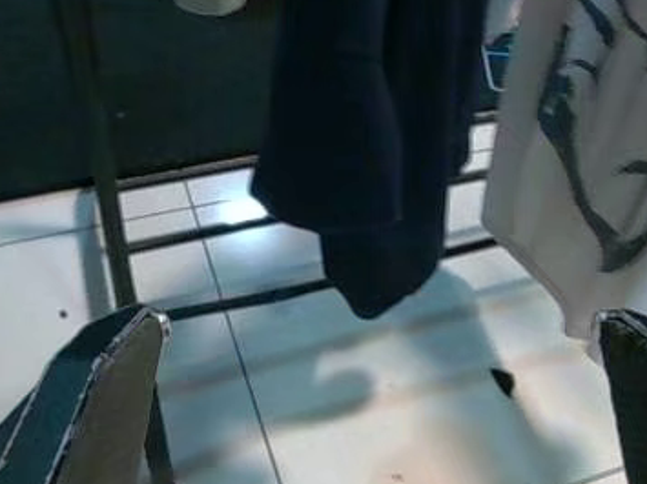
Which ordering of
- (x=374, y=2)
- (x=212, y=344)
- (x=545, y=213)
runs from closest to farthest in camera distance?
1. (x=374, y=2)
2. (x=545, y=213)
3. (x=212, y=344)

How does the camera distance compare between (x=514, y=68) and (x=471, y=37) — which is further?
(x=514, y=68)

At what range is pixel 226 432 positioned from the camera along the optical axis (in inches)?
35.03

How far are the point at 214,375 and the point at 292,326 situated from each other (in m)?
0.12

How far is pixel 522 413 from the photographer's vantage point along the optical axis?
0.94 meters

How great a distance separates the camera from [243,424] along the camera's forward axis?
898 millimetres

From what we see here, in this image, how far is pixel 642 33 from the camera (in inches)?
23.50

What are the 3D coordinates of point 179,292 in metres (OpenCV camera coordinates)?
(-0.194, 0.067, 1.010)

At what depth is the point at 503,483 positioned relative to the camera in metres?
0.88

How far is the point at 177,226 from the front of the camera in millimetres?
1085

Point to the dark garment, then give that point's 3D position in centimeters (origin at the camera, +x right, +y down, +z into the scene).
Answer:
(381, 33), at (3.9, -13.9, 49.1)

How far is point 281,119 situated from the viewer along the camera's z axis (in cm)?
53.5

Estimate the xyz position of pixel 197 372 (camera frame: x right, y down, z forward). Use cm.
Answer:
(-15.7, 16.3, 93.7)

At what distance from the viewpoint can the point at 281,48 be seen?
0.51 meters

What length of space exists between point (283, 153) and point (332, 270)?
218 millimetres

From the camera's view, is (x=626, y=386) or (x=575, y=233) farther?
(x=575, y=233)

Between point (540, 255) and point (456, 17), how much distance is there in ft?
1.13

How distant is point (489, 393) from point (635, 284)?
1.137ft
